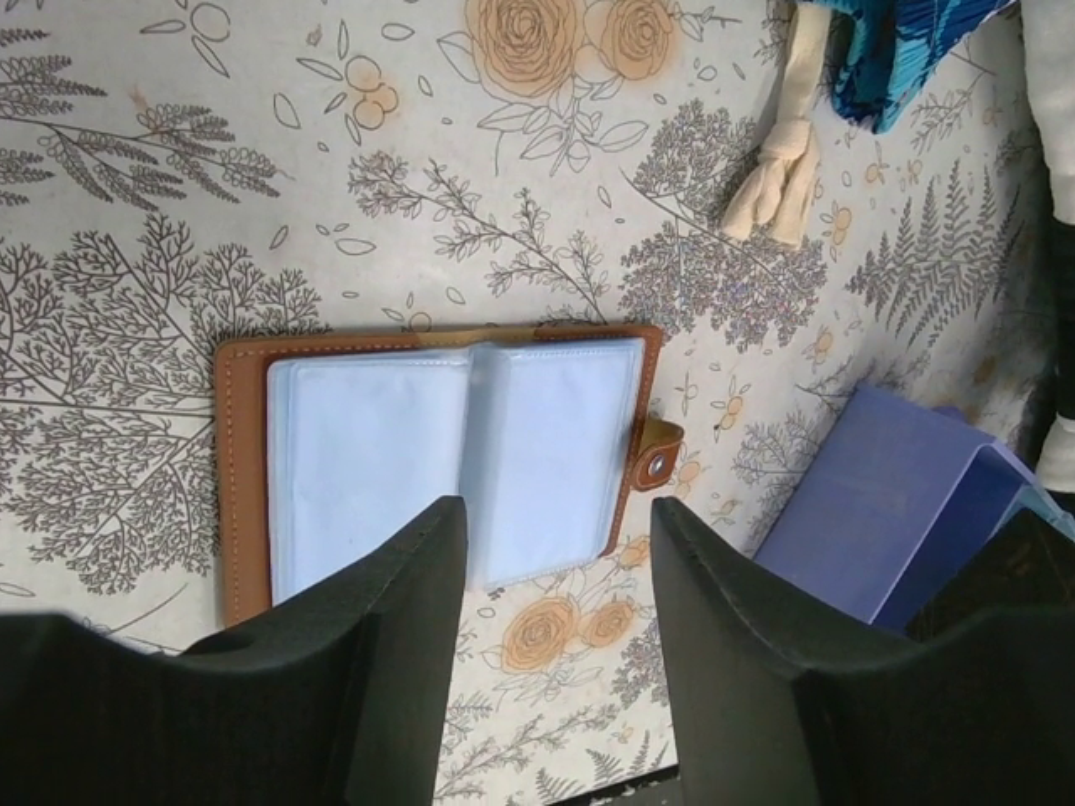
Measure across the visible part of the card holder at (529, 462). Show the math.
Actual size ≈ 16.4 cm
Opposite edges: (220, 482), (677, 452)
Apparent size = √((677 - 220)² + (482 - 452)²) = 458 px
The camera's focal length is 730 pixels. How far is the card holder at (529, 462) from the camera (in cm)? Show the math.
Distance = focal length · actual size / apparent size = 730 · 16.4 / 458 = 26.1 cm
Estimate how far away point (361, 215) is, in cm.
20.2
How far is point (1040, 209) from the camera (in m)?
0.422
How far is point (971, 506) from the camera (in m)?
0.380
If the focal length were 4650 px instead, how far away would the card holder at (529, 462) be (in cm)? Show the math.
Distance = focal length · actual size / apparent size = 4650 · 16.4 / 458 = 166.5 cm
